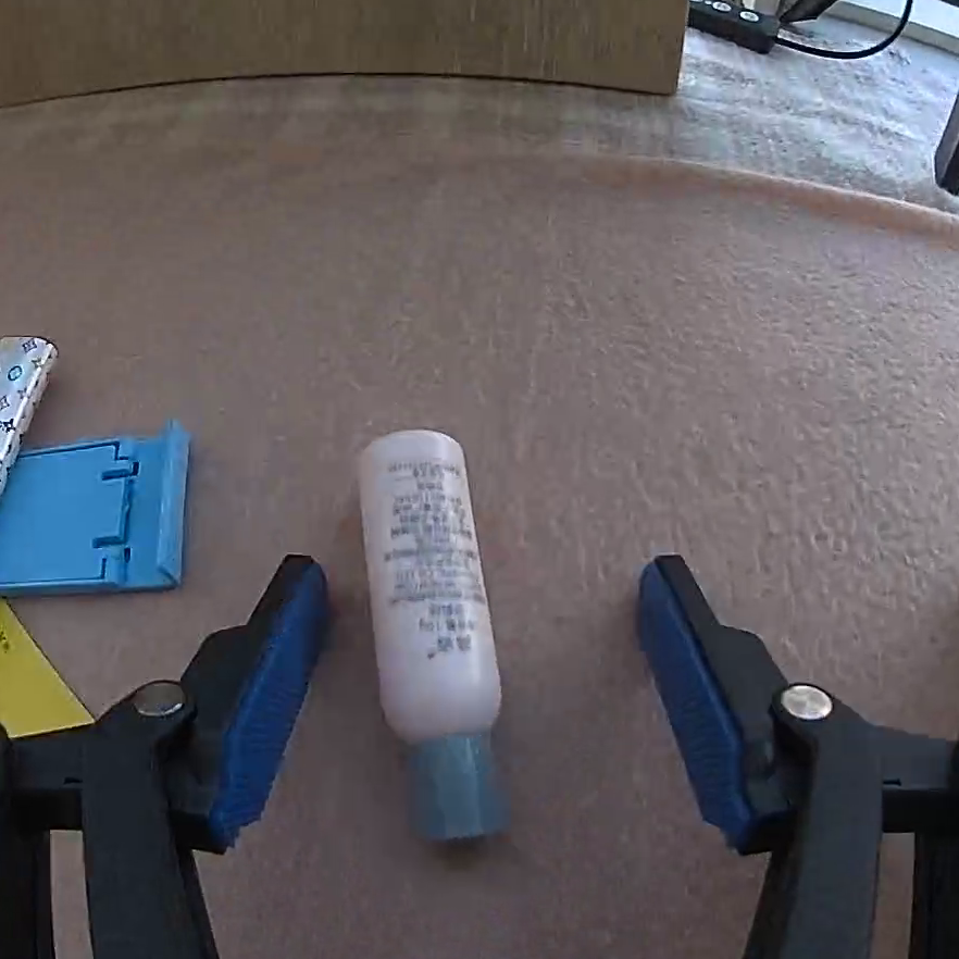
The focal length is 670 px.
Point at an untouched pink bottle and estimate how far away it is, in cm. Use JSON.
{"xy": [431, 589], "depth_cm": 11.2}
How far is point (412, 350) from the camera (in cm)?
16.3
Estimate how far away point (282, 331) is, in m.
0.168
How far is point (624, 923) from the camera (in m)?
0.090
